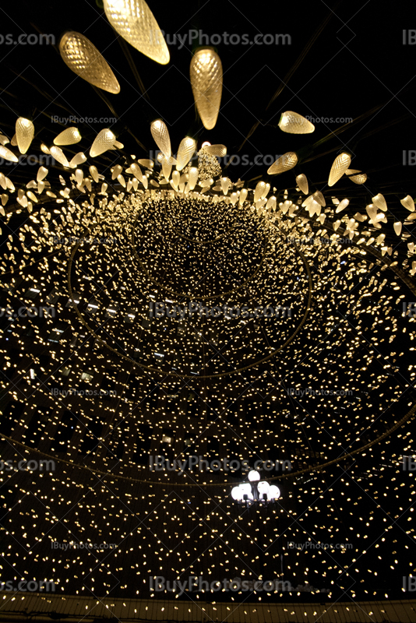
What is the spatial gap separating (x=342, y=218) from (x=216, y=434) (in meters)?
5.98

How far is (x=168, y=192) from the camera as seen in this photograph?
349cm

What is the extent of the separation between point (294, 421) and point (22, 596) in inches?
240

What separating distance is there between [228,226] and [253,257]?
89 centimetres

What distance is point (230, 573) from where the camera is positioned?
20.1 feet

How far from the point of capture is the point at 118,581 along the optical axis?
19.3 feet

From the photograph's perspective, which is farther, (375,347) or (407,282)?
(375,347)

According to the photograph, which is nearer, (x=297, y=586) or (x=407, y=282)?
(x=407, y=282)

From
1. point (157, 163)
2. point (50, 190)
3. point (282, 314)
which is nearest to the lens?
point (157, 163)

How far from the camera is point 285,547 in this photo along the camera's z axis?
264 inches

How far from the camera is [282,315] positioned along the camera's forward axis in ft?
18.2

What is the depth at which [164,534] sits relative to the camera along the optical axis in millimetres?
6492

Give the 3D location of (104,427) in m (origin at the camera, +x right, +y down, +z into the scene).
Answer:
(-2.54, 2.85, 7.20)

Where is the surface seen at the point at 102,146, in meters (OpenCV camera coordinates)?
(-0.59, -0.93, 1.66)

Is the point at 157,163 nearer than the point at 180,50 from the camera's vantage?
No

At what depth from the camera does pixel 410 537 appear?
543cm

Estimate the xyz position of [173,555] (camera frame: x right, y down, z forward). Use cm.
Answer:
(-73, 515, 621)

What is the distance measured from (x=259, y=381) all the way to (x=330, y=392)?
5.29ft

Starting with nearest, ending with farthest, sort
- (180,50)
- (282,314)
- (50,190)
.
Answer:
(180,50)
(50,190)
(282,314)

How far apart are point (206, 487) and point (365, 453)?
404cm

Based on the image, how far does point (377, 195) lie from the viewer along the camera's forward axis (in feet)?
7.72

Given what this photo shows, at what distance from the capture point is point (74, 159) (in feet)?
6.97

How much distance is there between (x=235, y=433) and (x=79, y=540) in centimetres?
394
